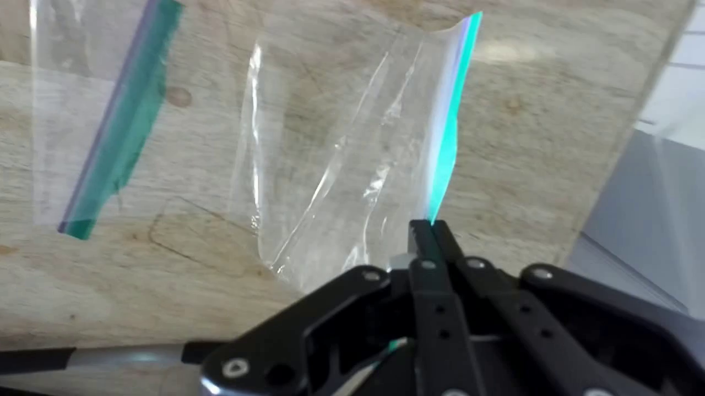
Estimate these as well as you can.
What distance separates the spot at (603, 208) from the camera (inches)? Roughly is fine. 25 in.
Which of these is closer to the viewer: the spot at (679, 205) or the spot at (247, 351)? The spot at (247, 351).
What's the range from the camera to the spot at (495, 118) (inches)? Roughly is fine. 11 in.
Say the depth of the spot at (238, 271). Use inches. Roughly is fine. 12 in.
